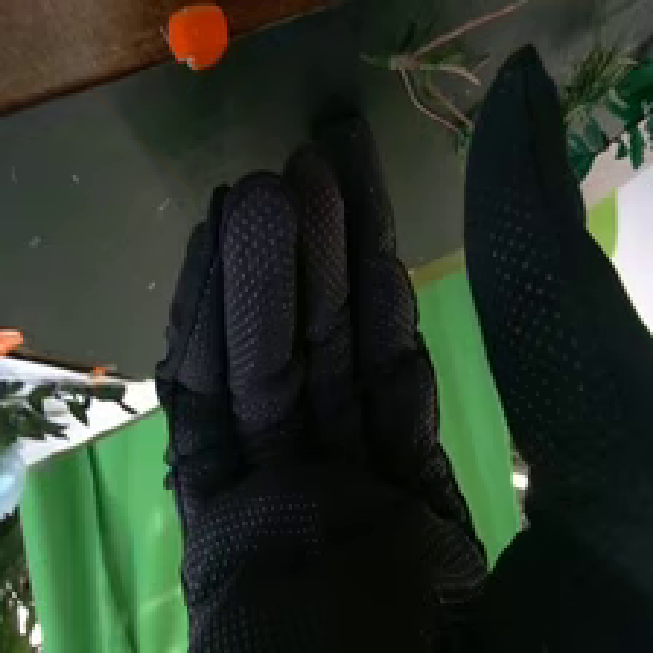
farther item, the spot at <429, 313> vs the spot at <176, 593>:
the spot at <429, 313>
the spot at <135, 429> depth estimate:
138 centimetres
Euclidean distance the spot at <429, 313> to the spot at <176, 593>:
129 centimetres
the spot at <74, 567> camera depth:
130 centimetres
